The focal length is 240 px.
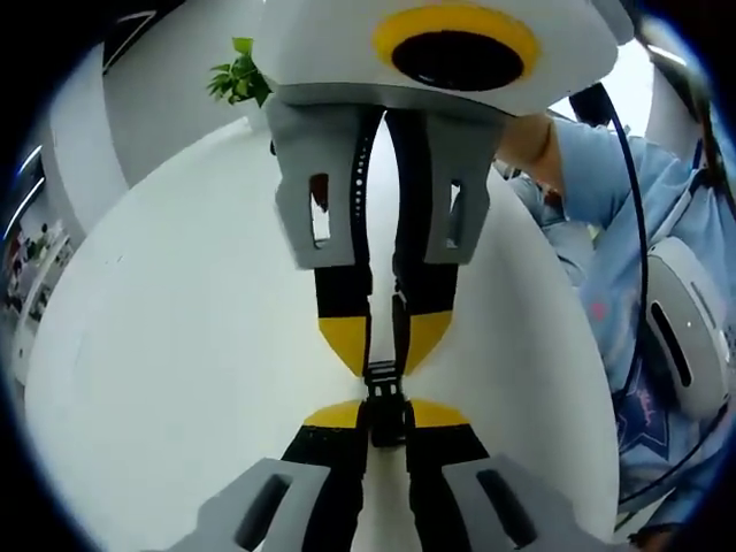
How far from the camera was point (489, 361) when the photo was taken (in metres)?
0.14

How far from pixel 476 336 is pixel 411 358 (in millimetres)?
58

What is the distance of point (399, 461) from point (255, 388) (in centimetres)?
9.2

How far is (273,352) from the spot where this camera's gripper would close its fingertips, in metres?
0.07

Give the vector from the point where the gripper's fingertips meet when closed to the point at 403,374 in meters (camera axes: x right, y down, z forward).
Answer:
(0.016, -0.006, 0.001)

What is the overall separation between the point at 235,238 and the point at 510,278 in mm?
262

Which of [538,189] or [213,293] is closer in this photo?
[213,293]

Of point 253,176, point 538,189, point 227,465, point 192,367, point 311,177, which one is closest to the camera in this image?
point 311,177

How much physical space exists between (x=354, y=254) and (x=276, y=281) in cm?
11.4

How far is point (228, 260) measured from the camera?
0.19 meters

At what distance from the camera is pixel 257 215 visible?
0.790 feet

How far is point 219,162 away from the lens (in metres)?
0.41

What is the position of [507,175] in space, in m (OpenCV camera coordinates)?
(0.482, -0.432, 0.743)

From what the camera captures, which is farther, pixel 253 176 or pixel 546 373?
pixel 253 176

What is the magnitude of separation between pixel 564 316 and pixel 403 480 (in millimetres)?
169

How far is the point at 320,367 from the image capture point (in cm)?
13.5

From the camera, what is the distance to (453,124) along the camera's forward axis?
62 millimetres

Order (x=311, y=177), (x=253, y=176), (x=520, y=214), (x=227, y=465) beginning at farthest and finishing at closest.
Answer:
(x=253, y=176) > (x=520, y=214) > (x=227, y=465) > (x=311, y=177)

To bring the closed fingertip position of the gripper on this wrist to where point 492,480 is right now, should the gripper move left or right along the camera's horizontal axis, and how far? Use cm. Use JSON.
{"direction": "right", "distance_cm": 3.5}

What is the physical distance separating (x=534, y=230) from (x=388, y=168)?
0.21 meters

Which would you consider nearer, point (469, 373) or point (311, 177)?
point (311, 177)

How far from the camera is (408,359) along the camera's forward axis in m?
0.12

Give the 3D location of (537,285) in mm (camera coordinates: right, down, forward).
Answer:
(136, -5, 177)

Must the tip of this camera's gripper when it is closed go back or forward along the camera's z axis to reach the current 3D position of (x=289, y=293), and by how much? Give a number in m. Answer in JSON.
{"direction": "forward", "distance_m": 0.046}

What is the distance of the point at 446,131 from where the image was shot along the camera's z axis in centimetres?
6.4

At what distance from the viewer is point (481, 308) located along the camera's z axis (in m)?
0.16

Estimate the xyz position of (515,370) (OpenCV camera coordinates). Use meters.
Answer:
(0.087, 0.051, 0.131)
